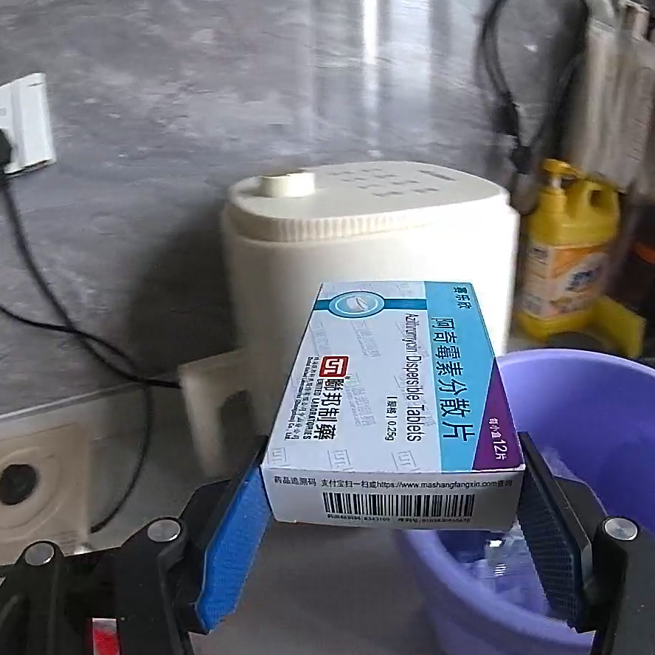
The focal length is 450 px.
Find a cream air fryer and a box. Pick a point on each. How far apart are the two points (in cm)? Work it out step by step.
Cream air fryer: pixel (298, 232), depth ≈ 23.7 cm
Box: pixel (392, 428), depth ≈ 11.2 cm
Gap in the image plane ≈ 9.1 cm
Depth gap = 23.7 − 11.2 = 12.5 cm
Total distance = √(gap in the image plane² + depth gap²) = √(9.1² + 12.5²) = 15.5 cm
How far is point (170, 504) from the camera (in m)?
0.362
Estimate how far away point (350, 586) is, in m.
0.304
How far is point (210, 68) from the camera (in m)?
0.345
